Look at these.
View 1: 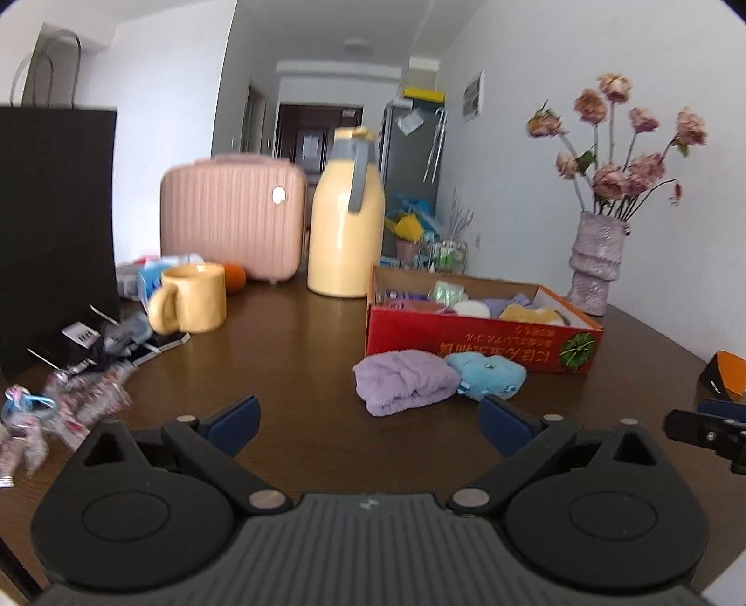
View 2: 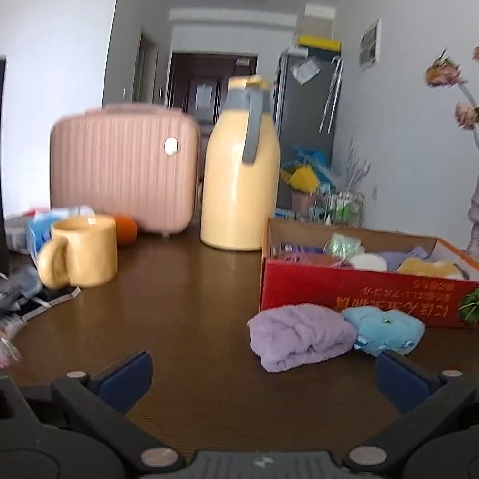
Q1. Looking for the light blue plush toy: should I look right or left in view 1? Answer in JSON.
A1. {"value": "right"}

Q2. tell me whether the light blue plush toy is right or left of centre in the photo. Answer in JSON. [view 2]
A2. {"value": "right"}

